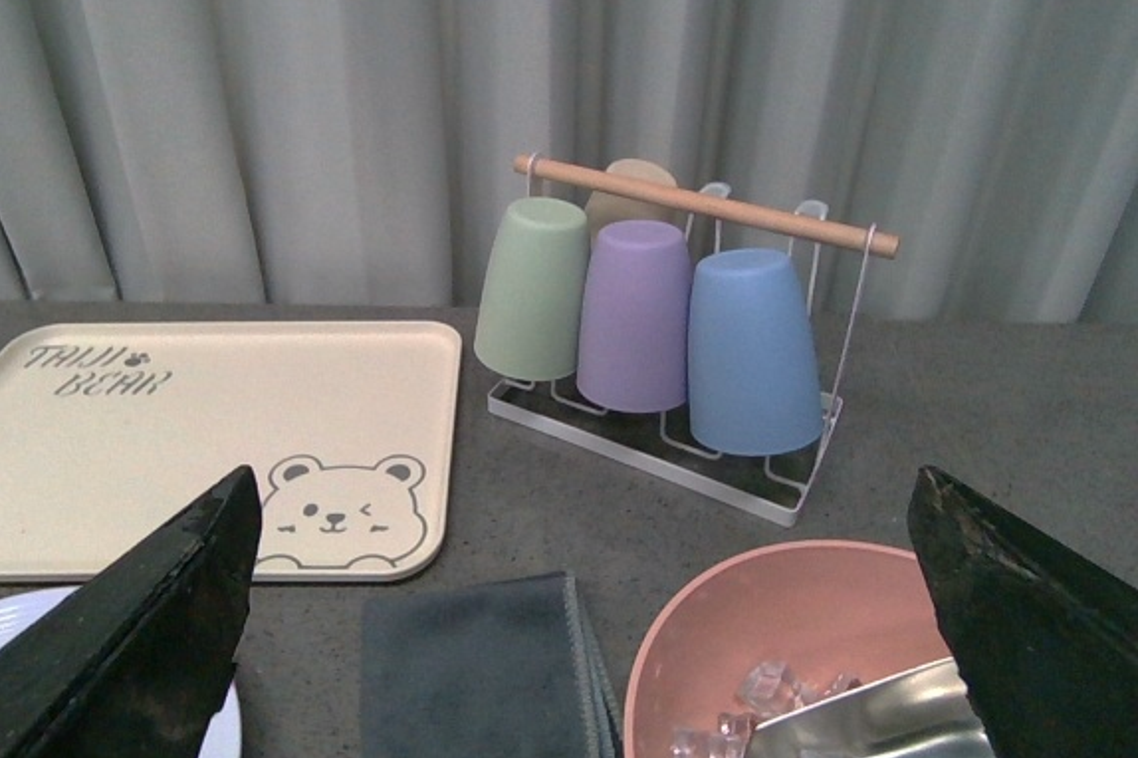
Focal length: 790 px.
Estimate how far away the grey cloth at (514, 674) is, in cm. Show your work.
Actual size ≈ 12.2 cm
Edges: (363, 674), (605, 674)
Apparent size = 605 - 363 = 242 px
Distance = focal length × actual size / apparent size = 790 × 12.2 / 242 = 39.8 cm
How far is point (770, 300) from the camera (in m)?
0.433
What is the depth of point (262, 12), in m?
0.609
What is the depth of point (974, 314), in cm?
72.7
